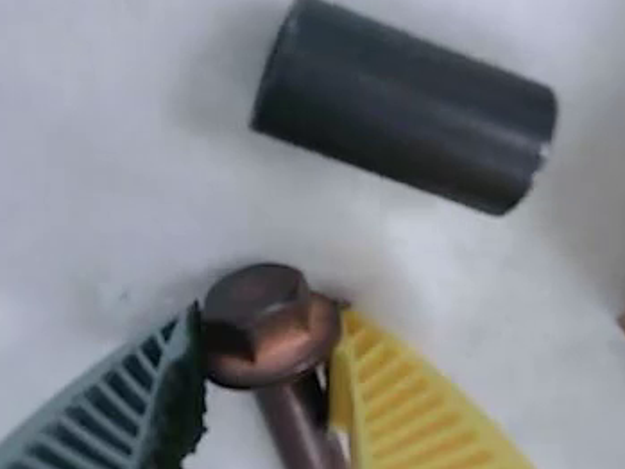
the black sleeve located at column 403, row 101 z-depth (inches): 3.8
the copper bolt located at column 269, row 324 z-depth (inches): 4.4
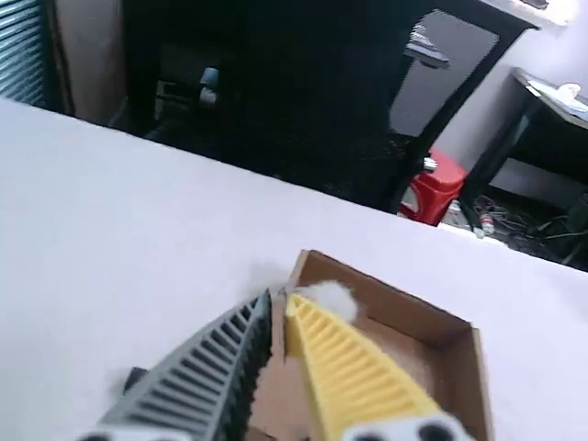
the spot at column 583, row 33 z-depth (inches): 73.6
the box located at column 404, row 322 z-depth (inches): 14.9
